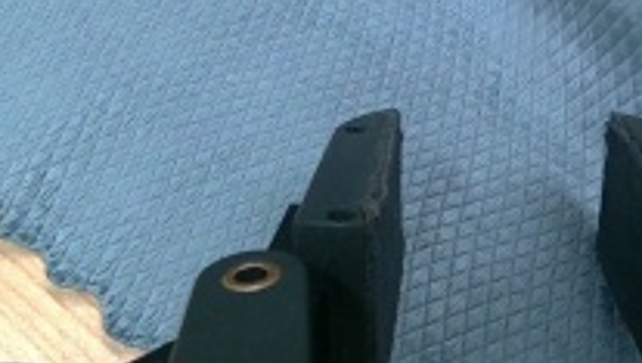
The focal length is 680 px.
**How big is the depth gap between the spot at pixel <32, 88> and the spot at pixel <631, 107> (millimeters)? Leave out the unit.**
34

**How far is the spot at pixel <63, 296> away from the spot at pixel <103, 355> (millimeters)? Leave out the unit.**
13

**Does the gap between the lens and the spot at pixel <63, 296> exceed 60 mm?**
Yes

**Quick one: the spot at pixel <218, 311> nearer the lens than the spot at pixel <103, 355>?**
Yes

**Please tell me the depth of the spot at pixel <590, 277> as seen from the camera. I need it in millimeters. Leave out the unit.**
92

